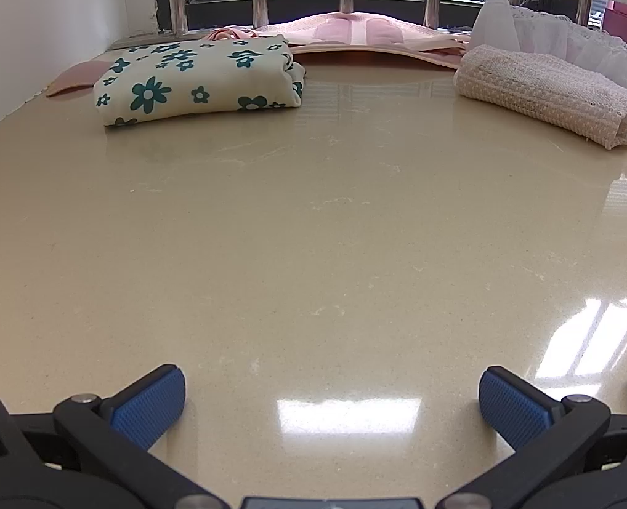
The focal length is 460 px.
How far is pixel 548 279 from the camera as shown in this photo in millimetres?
202

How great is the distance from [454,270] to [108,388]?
0.16 metres

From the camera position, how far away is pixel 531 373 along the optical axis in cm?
15.9

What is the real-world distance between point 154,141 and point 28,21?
0.34m

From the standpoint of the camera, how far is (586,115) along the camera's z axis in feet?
1.07

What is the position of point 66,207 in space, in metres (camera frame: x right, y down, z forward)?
(-0.159, -0.031, 0.267)

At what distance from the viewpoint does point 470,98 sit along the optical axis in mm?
407

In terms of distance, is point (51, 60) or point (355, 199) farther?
point (51, 60)

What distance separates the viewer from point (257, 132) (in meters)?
0.34

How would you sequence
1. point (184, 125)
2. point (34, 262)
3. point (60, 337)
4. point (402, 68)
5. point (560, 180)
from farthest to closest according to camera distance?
point (402, 68) → point (184, 125) → point (560, 180) → point (34, 262) → point (60, 337)

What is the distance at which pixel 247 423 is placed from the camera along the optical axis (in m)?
0.15

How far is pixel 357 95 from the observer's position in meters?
0.41

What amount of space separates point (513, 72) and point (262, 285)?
1.025ft

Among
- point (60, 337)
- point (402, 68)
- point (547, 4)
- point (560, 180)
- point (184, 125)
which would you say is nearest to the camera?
point (60, 337)

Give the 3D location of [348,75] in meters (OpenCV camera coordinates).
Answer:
(0.036, -0.188, 0.459)

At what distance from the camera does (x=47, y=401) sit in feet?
0.49

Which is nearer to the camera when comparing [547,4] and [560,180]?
[560,180]

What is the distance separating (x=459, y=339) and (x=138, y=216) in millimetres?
186

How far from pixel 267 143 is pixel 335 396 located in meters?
0.22

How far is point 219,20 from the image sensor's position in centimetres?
69.3

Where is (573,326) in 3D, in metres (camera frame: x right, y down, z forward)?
(0.112, 0.031, 0.176)

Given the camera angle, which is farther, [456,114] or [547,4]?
[547,4]

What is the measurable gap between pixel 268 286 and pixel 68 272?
0.11 m
